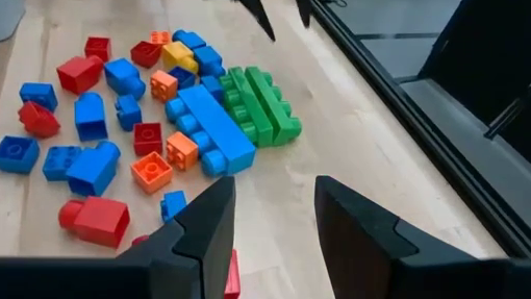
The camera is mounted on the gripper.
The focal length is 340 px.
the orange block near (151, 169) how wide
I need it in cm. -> 3.6 centimetres
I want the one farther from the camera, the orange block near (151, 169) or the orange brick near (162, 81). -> the orange brick
